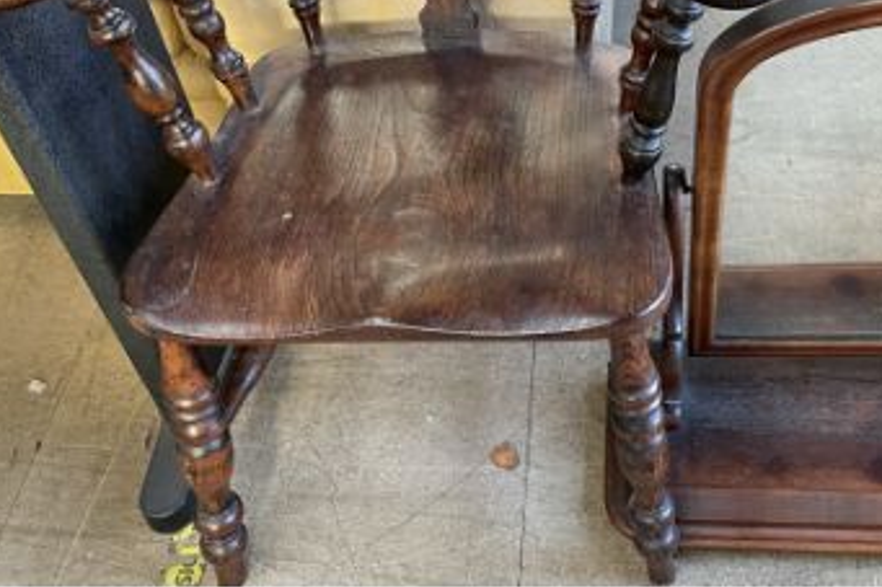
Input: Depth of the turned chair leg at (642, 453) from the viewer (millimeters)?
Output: 1427 mm
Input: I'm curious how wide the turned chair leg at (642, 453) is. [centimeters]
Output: 5 cm
